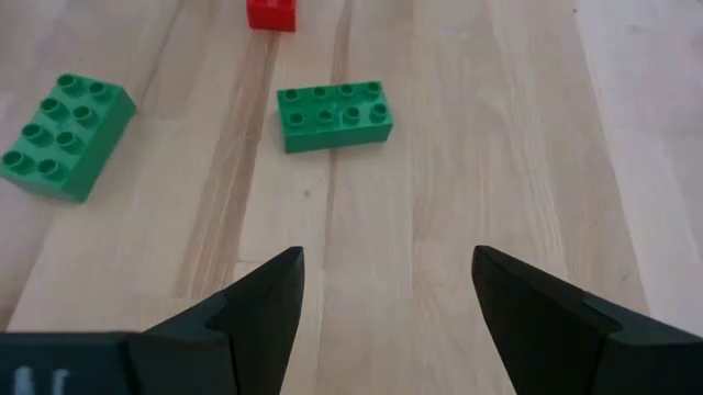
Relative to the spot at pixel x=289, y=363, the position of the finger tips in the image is higher.
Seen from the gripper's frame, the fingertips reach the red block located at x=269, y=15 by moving 2.6 inches to the left, 3.4 inches up and 6.5 inches forward.
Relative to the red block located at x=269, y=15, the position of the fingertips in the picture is lower.
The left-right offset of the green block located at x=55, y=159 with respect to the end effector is 6.0 inches to the left.
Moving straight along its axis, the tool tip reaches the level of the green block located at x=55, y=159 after 2.7 inches.
